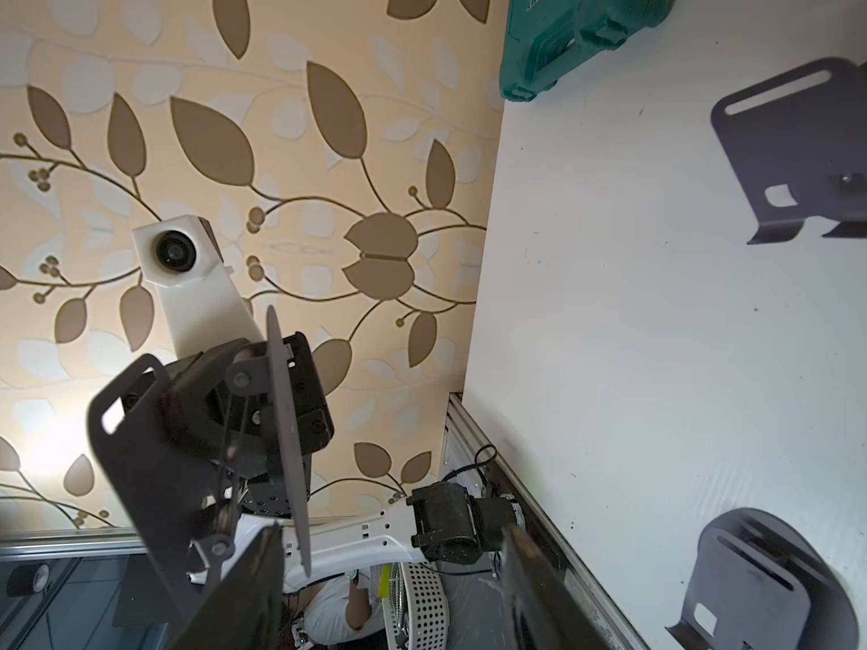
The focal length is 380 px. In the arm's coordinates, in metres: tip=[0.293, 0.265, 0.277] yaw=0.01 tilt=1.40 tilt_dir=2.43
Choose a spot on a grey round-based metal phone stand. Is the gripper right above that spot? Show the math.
Grey round-based metal phone stand: at (763, 581)
Spot straight below the gripper: right of the image
Offset right in the image ≈ -0.105 m
Offset up in the image ≈ -0.052 m
Image right, in the arm's axes = (cos(yaw), sin(yaw)) = (cos(0.01), sin(0.01)) = (1.000, 0.010)
Image up, in the arm's axes = (-sin(yaw), cos(yaw)) = (-0.010, 1.000)
Move = offset right * image right + offset up * image up = -0.105 * (1.000, 0.010) + (-0.052) * (-0.010, 1.000) = (-0.104, -0.053) m
New position = tip + move = (0.293, 0.265) + (-0.104, -0.053) = (0.189, 0.212) m
Distance to move = sqrt((-0.104)^2 + (-0.053)^2) = 0.117 m
Lined up (within 0.02 m)? 0.117 >= 0.02, so no
